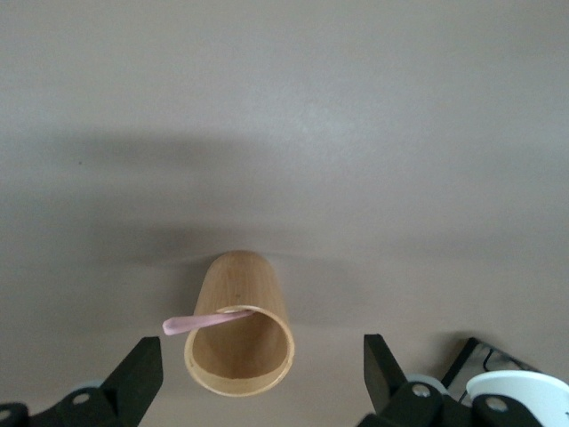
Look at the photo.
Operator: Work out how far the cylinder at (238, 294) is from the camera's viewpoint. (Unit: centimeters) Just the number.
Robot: 26.8
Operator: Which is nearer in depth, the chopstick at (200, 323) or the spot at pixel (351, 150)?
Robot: chopstick at (200, 323)
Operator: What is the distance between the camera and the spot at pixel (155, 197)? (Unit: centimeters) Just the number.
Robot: 34.4
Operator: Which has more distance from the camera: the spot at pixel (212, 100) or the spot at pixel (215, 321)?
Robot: spot at pixel (212, 100)
